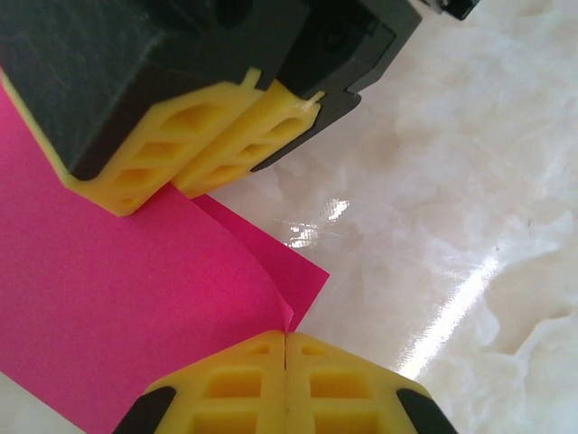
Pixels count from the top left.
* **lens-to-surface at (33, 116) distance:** 7cm
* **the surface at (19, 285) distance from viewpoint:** 12cm
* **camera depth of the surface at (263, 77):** 7cm
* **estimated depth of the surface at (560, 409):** 13cm
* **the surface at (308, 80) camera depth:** 8cm
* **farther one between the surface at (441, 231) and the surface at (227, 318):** The surface at (441, 231)
